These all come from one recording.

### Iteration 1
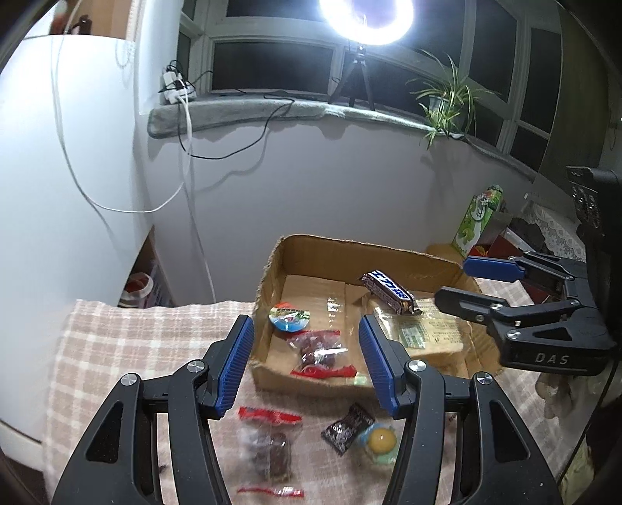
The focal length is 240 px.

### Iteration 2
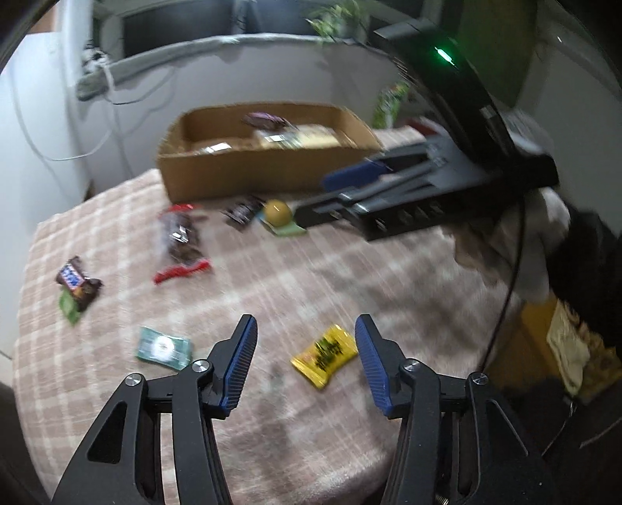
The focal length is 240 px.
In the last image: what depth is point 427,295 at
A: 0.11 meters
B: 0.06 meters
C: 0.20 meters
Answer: C
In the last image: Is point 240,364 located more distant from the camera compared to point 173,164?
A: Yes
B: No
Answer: B
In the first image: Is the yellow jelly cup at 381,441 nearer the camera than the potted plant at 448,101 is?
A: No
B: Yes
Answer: B
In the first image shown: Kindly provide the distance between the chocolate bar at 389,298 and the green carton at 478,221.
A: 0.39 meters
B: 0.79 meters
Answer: B
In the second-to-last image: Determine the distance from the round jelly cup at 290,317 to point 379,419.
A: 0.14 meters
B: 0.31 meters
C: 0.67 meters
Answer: A
